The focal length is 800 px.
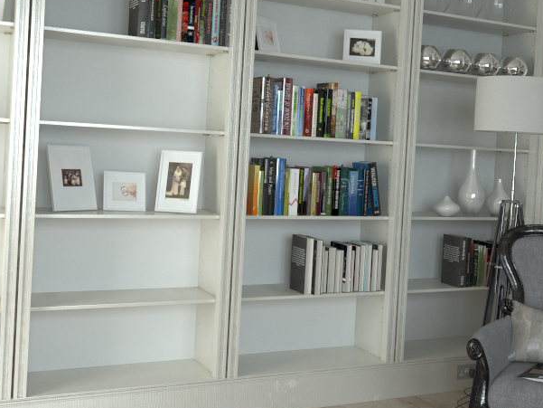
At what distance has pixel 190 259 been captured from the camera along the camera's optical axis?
13.9 ft

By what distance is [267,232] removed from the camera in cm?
441

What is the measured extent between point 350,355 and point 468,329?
3.28 ft

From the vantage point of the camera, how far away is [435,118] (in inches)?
189

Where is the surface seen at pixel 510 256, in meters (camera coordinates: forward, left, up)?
(3.81, -1.15, -0.25)

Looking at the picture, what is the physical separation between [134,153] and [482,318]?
8.12 ft

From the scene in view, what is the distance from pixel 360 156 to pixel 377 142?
0.36m

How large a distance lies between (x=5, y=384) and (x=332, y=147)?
2.06 metres

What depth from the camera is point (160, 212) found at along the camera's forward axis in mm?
3956

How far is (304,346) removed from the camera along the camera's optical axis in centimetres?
456

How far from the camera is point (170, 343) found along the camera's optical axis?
4241 mm

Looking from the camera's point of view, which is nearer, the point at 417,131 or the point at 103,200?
the point at 103,200

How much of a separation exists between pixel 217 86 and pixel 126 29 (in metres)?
0.52

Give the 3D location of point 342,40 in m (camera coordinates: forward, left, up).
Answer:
(4.49, -0.40, 0.93)

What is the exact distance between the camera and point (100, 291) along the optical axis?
403 centimetres

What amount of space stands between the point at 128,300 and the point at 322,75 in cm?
162

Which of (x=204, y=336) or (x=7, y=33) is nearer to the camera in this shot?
(x=7, y=33)

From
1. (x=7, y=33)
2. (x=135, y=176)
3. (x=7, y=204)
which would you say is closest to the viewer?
(x=7, y=204)

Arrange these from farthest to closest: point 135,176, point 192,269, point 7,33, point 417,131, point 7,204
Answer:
point 417,131 → point 192,269 → point 135,176 → point 7,33 → point 7,204

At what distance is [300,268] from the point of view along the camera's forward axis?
4.22 metres

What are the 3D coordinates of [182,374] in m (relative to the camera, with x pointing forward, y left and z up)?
(4.00, 0.43, -0.83)

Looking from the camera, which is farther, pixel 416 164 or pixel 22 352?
pixel 416 164

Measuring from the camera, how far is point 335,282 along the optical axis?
4.26 meters
